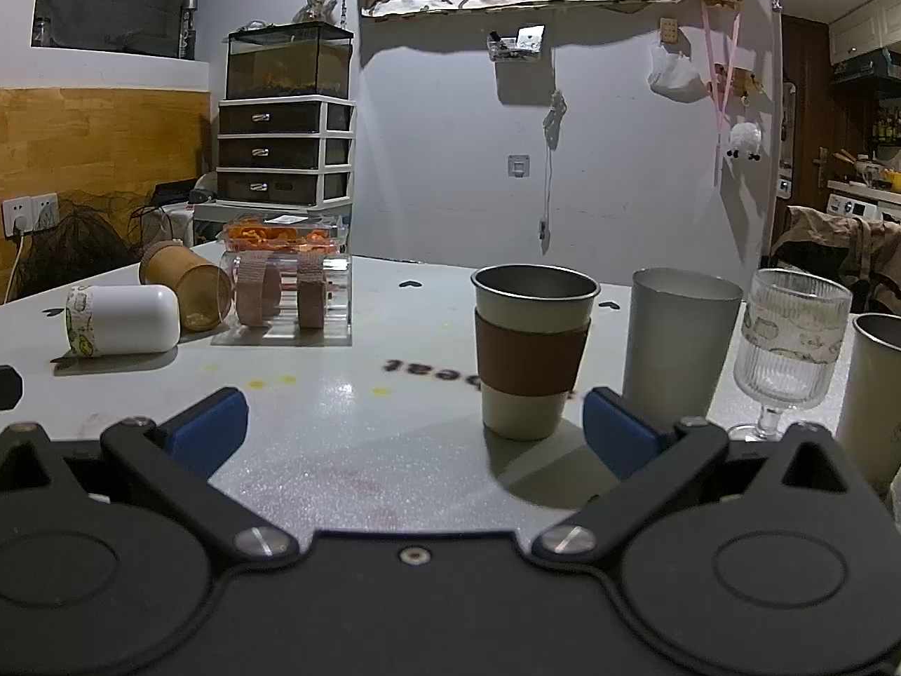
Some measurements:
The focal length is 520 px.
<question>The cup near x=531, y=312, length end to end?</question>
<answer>Lengthwise, the cup near x=531, y=312 comes in at around 12.2 centimetres.</answer>
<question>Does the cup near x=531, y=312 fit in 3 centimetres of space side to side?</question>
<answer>No</answer>
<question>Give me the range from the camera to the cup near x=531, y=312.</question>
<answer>The photo places the cup near x=531, y=312 at a depth of 29.6 centimetres.</answer>
